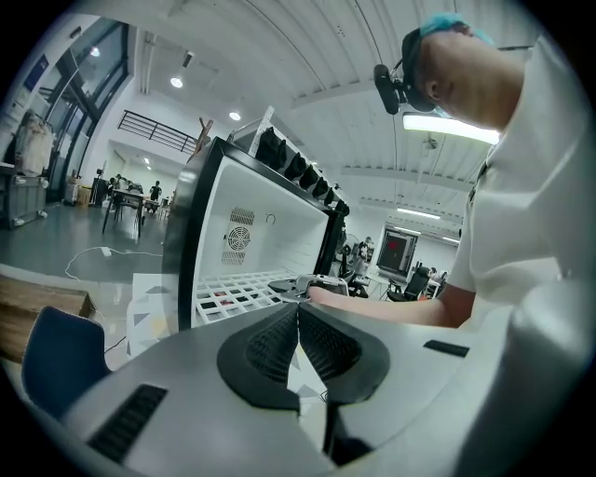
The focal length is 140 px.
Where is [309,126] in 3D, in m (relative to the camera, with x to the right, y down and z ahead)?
(0.204, -1.805, 1.918)

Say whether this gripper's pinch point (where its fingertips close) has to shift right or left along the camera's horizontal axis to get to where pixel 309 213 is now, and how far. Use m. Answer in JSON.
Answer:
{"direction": "right", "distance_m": 0.033}

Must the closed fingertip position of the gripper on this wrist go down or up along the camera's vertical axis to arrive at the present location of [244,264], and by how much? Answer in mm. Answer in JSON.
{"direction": "down", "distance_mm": 42}

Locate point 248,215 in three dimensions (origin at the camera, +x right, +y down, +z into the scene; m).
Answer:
(-0.164, -0.075, 0.456)

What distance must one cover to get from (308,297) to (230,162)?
26.0 cm

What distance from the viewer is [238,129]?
104.8 centimetres

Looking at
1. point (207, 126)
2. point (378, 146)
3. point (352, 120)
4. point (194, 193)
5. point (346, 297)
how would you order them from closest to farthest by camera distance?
point (194, 193) < point (346, 297) < point (207, 126) < point (352, 120) < point (378, 146)

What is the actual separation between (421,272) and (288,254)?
10.115 ft

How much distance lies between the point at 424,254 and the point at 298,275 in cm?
624.2

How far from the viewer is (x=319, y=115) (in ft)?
5.474

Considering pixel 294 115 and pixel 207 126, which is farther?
pixel 294 115

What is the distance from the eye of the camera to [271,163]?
92.5 cm

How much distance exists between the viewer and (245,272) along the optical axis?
19.75 inches

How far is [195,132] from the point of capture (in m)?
3.167

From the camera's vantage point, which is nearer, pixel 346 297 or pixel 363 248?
pixel 346 297

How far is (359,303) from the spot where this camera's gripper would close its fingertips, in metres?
0.157

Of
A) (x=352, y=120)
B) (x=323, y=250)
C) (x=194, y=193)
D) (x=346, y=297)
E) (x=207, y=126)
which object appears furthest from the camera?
(x=352, y=120)

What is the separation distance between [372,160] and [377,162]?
101mm

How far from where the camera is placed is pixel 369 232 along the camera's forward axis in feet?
15.005

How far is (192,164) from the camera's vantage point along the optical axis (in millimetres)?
219

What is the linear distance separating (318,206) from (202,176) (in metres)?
0.319

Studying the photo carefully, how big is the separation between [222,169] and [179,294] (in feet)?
0.658

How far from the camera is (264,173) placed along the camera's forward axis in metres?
0.231

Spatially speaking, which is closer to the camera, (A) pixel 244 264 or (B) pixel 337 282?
(B) pixel 337 282

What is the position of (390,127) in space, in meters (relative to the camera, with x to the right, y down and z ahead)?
(1.288, -1.526, 1.423)

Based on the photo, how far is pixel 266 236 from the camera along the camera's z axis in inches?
21.38

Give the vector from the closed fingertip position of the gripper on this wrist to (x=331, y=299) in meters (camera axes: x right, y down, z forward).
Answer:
(0.052, 0.055, 0.122)
